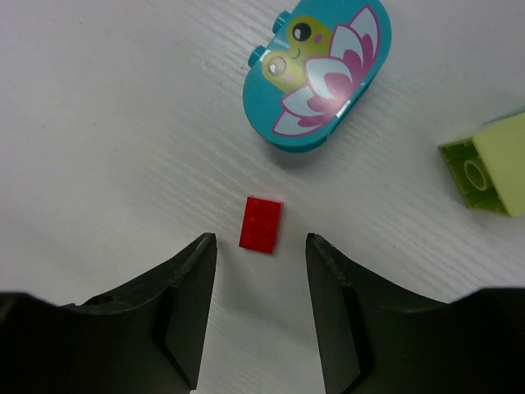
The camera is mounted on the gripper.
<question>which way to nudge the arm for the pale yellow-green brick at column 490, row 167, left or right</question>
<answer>right</answer>
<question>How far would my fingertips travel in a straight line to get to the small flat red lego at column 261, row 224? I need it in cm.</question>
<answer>0.8</answer>
